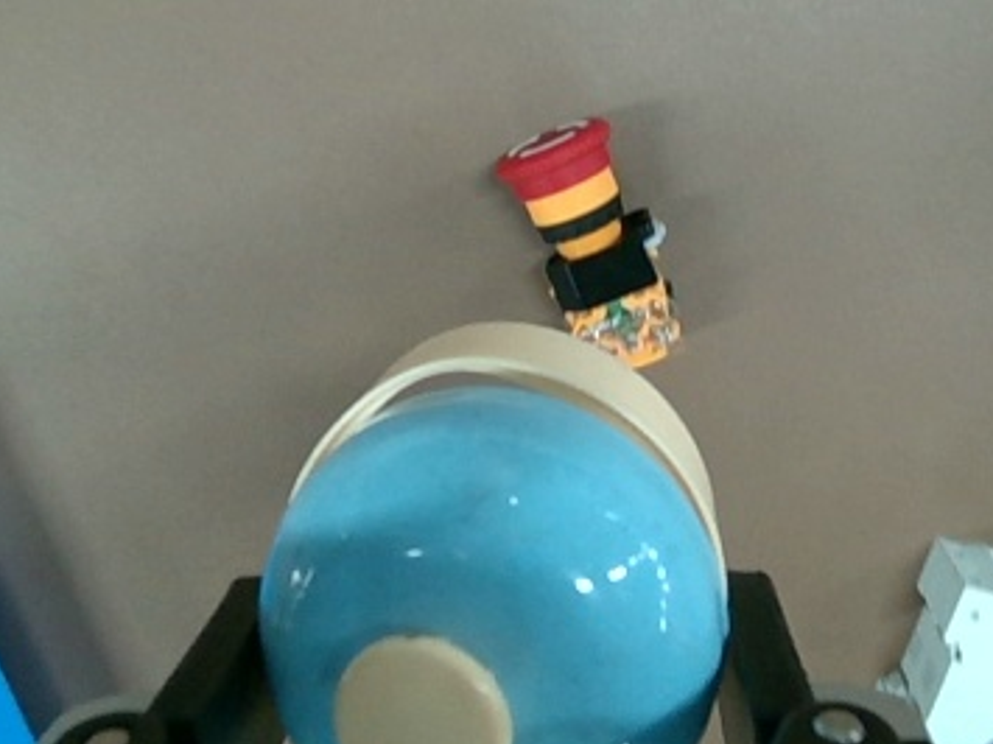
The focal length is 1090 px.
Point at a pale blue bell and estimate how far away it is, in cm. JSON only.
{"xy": [499, 644], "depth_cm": 11.9}
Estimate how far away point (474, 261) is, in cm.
36.5
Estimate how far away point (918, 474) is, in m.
0.370
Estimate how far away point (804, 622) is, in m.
0.382
